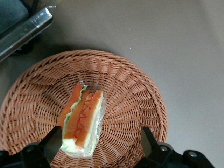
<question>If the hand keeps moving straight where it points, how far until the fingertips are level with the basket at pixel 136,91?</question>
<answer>106 millimeters</answer>
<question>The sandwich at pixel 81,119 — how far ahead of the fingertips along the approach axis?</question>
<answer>18 millimeters</answer>
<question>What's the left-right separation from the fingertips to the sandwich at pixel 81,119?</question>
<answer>left: 30 millimeters</answer>
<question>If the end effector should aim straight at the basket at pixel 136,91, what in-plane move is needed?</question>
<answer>right: 59 millimeters and up: 25 millimeters</answer>
